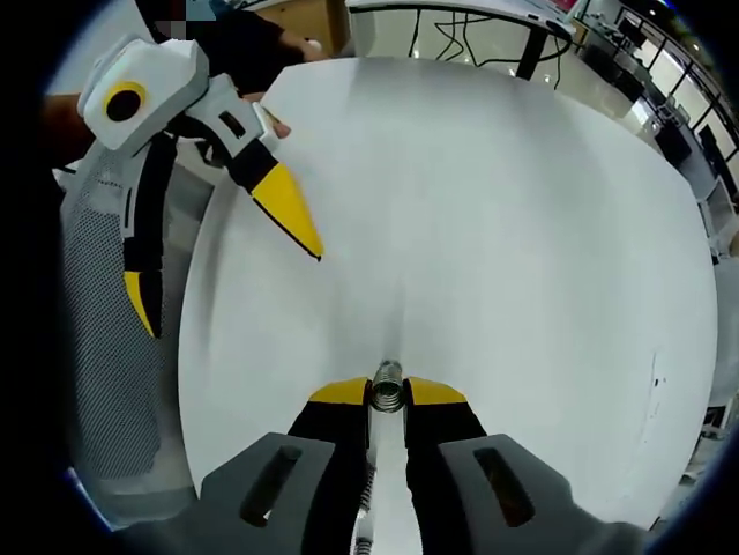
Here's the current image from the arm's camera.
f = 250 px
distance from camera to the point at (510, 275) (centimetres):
18
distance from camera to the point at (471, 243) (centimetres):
19
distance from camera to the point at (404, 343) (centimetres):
17
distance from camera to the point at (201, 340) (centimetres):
18
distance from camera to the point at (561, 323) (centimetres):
17
